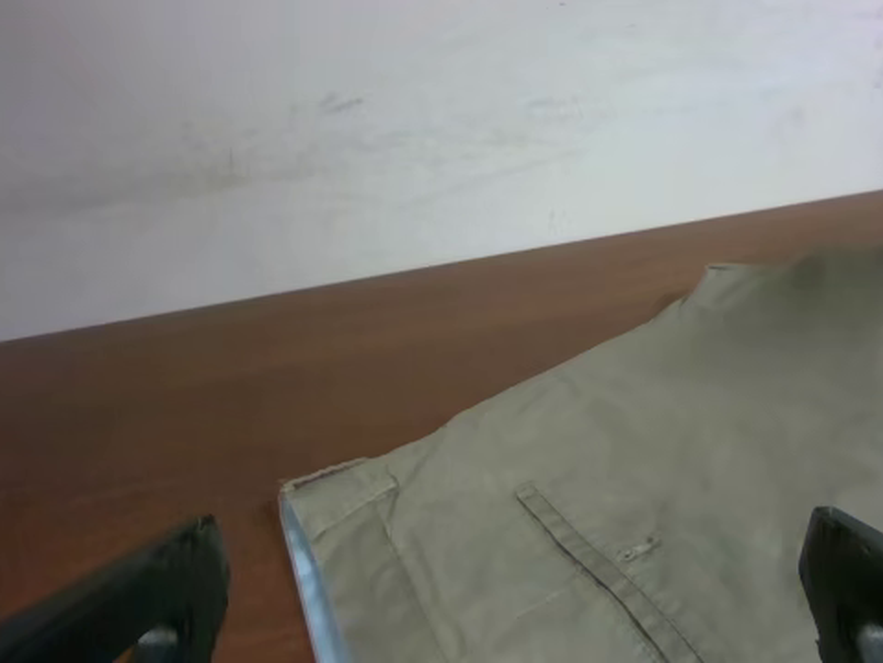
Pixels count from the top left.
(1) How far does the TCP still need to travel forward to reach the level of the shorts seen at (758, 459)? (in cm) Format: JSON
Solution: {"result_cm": 20.3}
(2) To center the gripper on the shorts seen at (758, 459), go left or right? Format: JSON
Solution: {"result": "right"}
